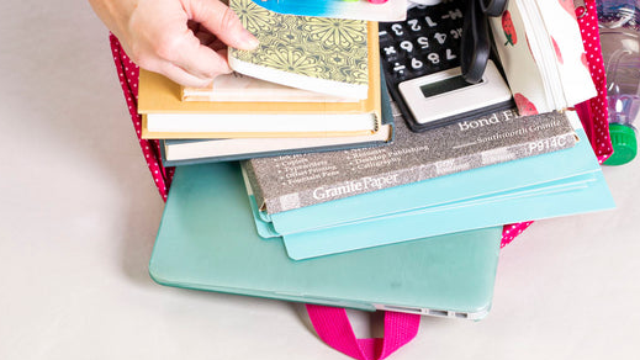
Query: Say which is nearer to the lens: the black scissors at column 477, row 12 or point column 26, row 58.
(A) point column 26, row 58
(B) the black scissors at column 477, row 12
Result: (B)
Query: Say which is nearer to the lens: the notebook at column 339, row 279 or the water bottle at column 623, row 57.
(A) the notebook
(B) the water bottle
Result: (A)
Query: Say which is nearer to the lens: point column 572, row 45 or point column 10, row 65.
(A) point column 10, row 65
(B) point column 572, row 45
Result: (B)
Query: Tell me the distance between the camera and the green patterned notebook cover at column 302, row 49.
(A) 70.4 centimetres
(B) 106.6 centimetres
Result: (B)
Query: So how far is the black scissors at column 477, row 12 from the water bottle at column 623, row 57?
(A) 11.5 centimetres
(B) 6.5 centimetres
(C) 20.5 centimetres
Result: (C)
